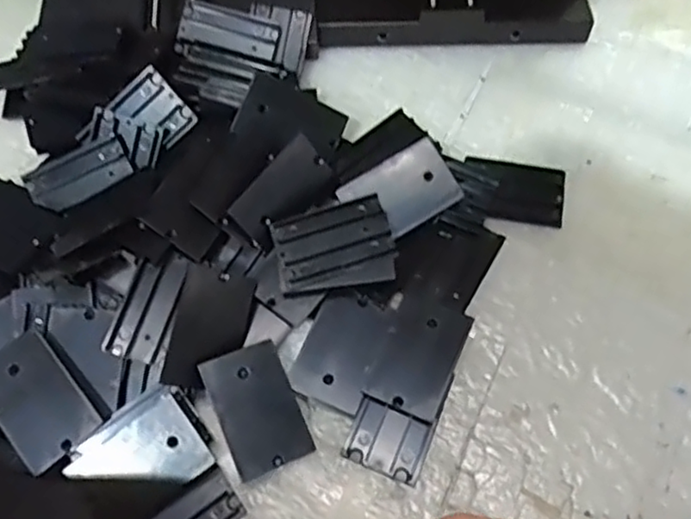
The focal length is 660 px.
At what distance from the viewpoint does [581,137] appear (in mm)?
375

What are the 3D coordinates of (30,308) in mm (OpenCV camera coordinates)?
(-149, 23, 312)

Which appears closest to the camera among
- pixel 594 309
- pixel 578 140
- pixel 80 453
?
pixel 80 453

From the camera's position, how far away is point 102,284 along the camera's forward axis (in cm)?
32.4

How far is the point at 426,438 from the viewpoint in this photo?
30.2 cm

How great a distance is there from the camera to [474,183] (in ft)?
1.170

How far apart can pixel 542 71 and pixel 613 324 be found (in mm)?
161

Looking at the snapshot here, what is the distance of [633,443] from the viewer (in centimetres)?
30.2

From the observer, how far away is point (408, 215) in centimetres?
33.3

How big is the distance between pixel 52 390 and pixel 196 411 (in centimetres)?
6.3

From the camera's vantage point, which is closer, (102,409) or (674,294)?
(102,409)

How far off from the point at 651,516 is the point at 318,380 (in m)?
0.158

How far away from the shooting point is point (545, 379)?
1.031 ft

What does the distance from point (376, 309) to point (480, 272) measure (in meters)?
0.057

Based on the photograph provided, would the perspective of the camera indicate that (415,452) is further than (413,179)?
No

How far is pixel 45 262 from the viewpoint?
31.6cm

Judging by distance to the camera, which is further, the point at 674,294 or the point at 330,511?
the point at 674,294

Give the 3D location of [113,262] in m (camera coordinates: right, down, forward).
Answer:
(-0.113, 0.001, 0.321)

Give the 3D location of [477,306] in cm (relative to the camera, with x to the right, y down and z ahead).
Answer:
(6.6, 2.3, 33.0)

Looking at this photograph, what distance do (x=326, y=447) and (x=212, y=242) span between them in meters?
0.111

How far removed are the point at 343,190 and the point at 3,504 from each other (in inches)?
8.31

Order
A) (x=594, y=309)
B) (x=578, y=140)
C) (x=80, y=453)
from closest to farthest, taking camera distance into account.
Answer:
(x=80, y=453)
(x=594, y=309)
(x=578, y=140)

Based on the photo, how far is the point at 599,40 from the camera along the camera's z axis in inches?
15.93
